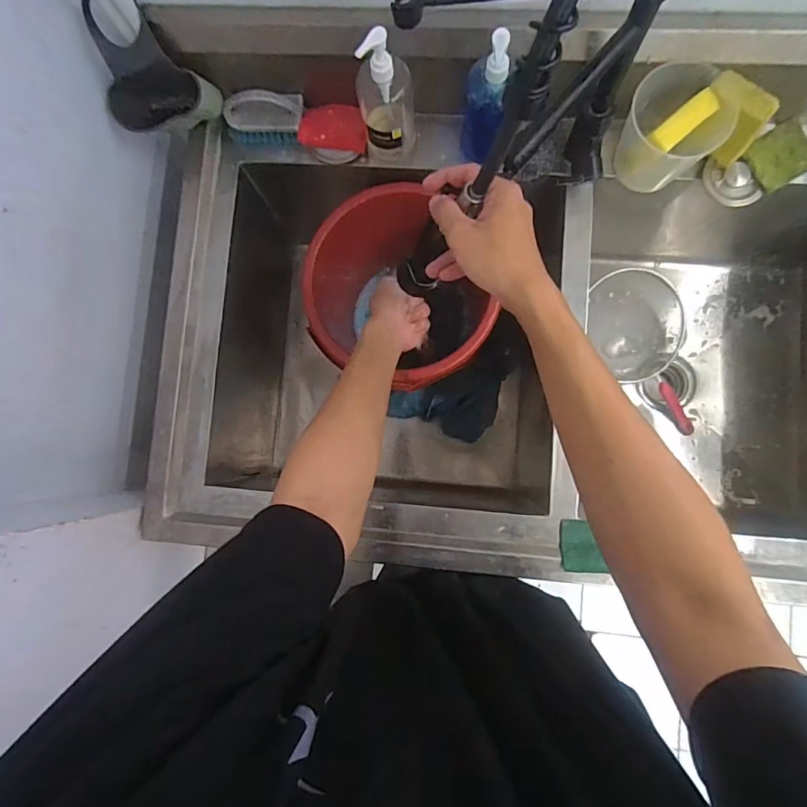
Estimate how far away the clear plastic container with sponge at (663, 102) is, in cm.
63.8
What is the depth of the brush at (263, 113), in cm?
70.9
